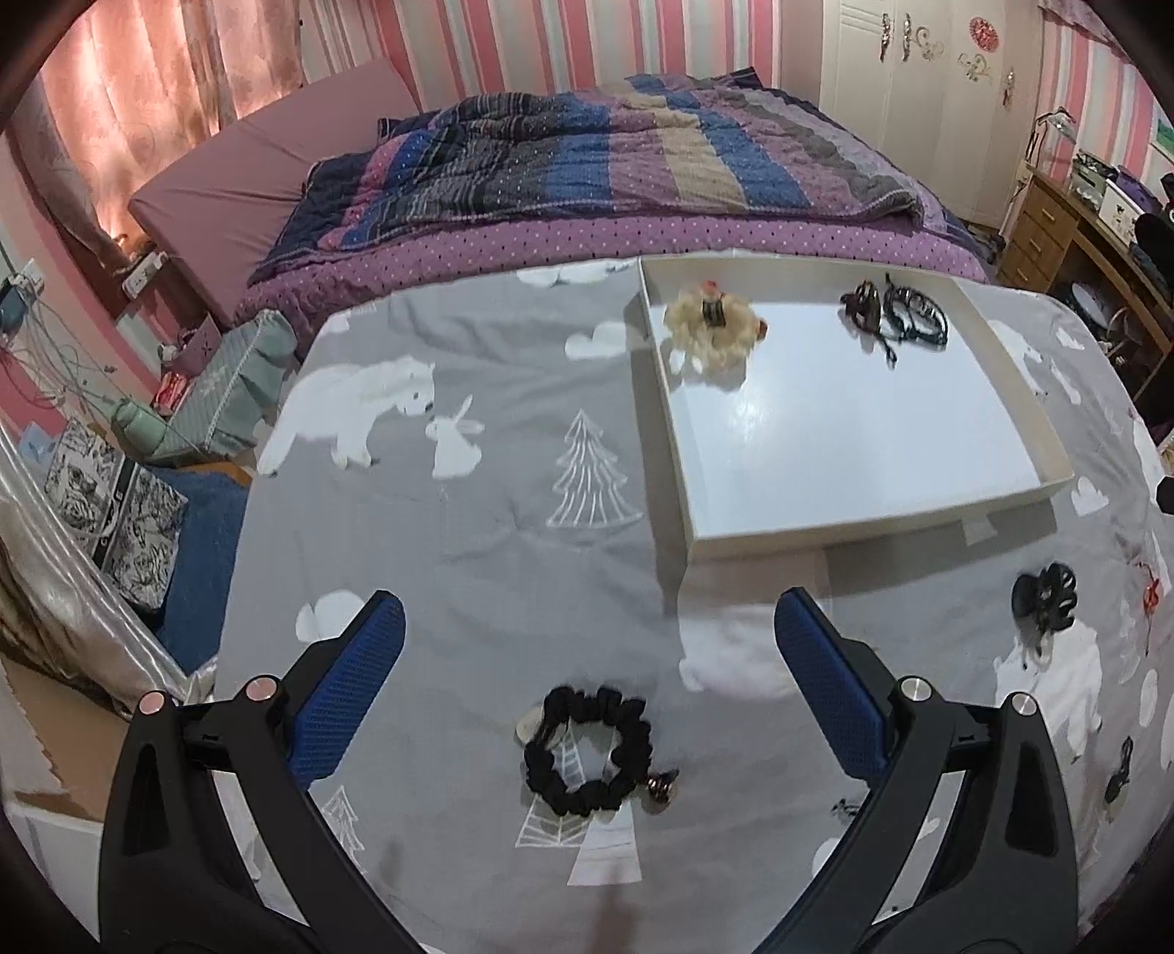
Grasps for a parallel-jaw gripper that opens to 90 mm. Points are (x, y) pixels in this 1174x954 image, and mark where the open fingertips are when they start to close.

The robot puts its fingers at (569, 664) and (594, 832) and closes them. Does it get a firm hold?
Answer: Yes

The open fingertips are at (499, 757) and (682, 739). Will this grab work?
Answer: Yes

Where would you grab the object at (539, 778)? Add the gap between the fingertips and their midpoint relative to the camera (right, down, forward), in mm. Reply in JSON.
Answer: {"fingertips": [[537, 691], [673, 809]], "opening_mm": 90, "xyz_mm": [8, 135, 185]}

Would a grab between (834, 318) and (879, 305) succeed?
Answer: Yes

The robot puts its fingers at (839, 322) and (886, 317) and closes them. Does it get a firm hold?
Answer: Yes

